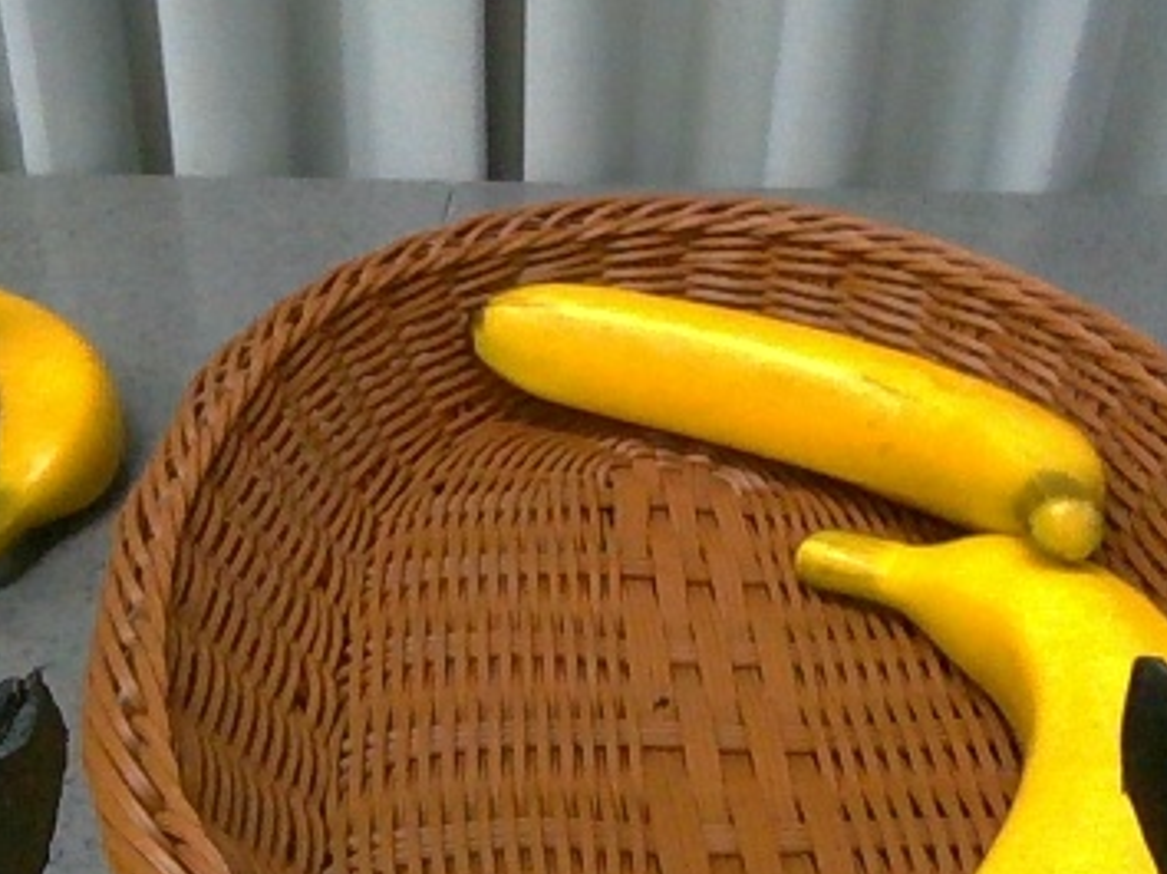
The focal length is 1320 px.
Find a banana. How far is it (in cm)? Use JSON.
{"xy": [931, 437], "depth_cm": 34.8}
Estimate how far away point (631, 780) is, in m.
0.294
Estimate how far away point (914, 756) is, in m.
0.301
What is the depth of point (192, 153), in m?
0.658
